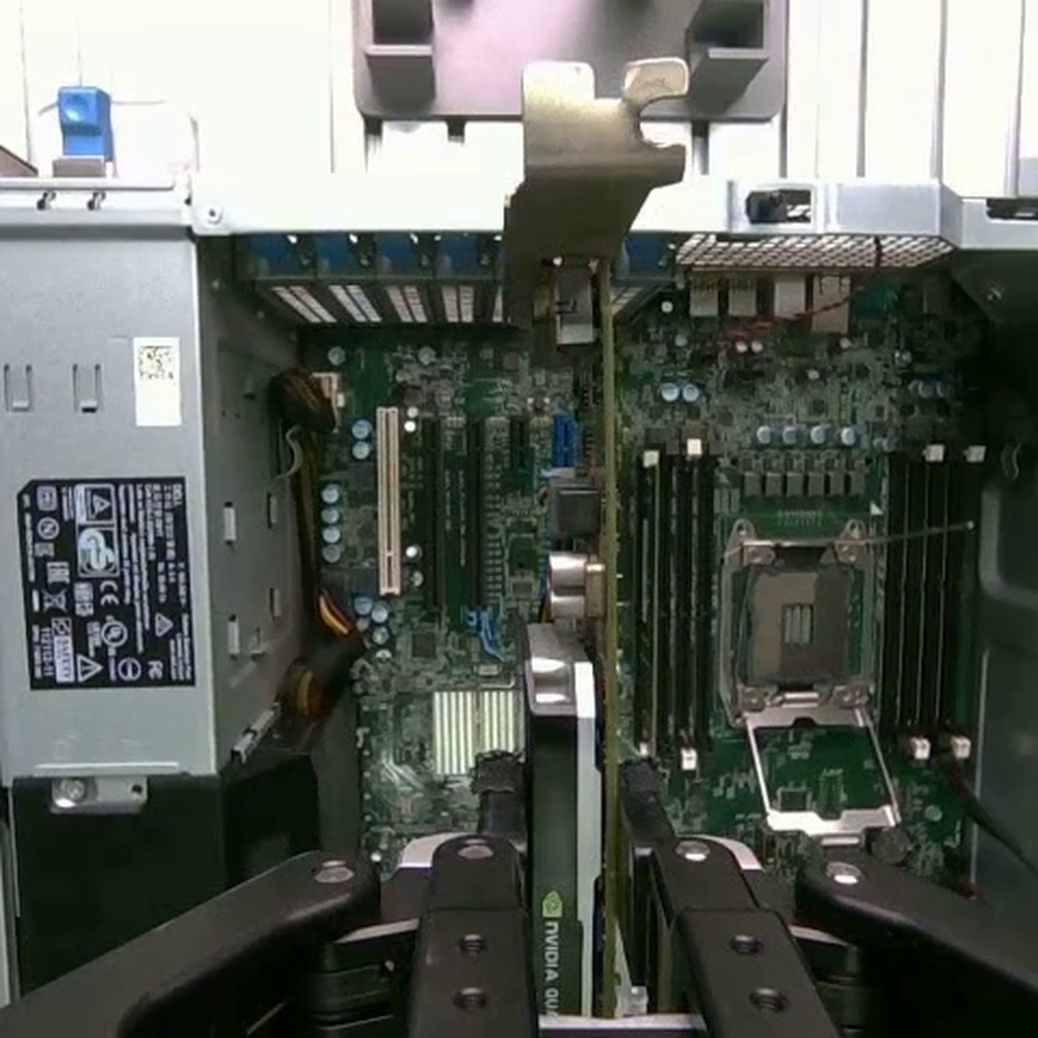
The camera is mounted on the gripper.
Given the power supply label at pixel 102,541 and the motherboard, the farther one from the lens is the motherboard.
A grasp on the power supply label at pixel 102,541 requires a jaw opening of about 49 mm.
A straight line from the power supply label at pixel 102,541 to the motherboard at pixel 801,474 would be 305 mm long.
